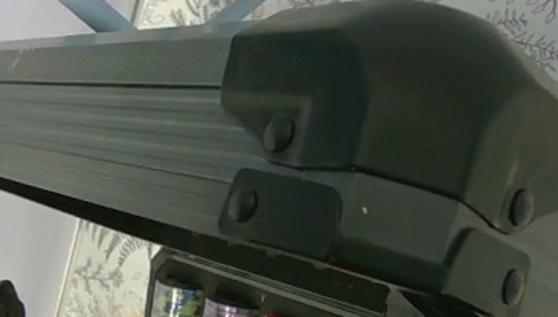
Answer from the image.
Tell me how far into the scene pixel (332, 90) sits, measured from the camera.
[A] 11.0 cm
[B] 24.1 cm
[A] 11.0 cm

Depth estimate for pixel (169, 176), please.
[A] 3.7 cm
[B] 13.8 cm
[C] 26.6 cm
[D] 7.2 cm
[B] 13.8 cm

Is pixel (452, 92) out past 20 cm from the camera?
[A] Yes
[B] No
[B] No

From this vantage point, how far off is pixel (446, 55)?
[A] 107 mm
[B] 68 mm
[A] 107 mm

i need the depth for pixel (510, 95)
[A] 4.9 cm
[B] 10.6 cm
[B] 10.6 cm

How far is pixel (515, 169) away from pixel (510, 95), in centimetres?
1.2 cm

